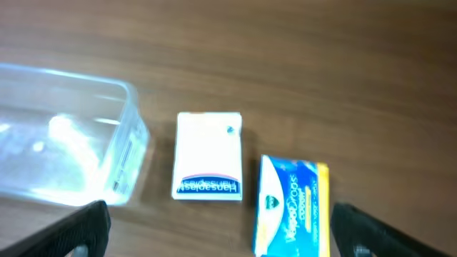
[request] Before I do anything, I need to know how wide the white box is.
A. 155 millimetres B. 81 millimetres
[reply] B. 81 millimetres
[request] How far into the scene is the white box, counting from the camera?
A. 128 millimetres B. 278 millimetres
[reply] B. 278 millimetres
